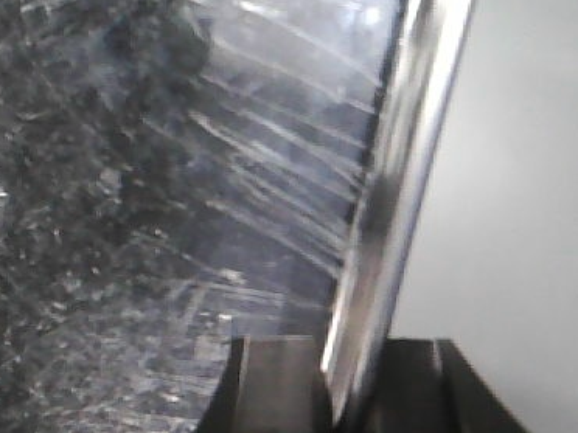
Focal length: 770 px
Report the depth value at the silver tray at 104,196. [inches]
approx. 6.3 in

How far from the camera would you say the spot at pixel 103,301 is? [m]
approx. 0.160 m

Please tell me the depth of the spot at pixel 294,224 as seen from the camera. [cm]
approx. 15.8 cm

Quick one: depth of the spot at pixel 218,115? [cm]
approx. 15.7 cm

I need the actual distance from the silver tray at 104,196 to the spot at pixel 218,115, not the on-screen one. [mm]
approx. 28 mm

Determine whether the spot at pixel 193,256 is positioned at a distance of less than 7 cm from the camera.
no

